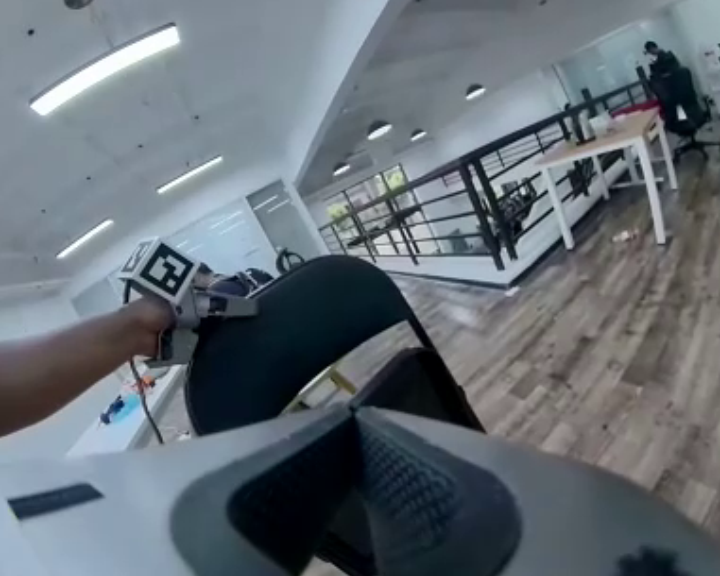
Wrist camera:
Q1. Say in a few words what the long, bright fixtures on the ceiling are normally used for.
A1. Lighting the room.

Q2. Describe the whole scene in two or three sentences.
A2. The tilted view shows a bright indoor space with white walls, a wood-look floor and lights on the ceiling. In the foreground, an arm reaches in with a gripping device that carries a cube with black-and-white markers, next to the dark back of a chair. Farther back are a black railing, a table with white legs and a person in dark clothing near a black office chair.

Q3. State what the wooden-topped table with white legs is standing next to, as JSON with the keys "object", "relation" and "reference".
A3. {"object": "wooden-topped table with white legs", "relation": "next to", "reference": "black metal railing"}

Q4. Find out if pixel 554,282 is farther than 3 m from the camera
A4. No.

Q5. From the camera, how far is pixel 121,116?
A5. 2.78 m.

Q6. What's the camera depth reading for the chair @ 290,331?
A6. 0.46 m.

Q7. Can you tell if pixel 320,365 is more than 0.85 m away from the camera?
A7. No.

